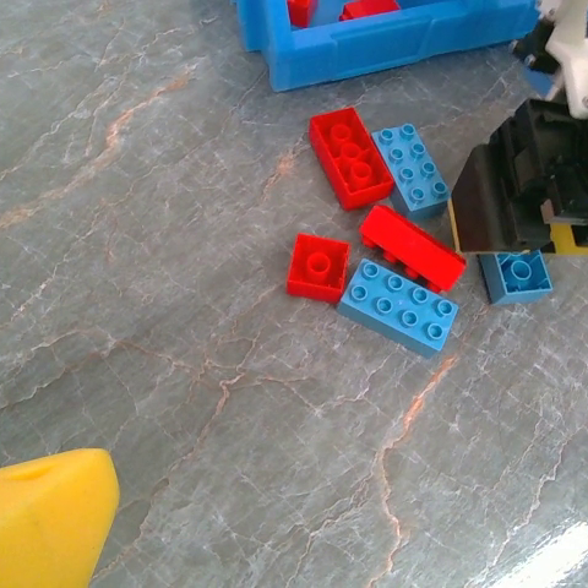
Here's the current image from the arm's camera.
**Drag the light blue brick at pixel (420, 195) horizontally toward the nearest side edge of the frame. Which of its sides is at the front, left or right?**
Right

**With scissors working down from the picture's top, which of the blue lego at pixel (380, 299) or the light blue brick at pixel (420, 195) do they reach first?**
The light blue brick

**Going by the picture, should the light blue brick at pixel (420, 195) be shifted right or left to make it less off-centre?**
Left

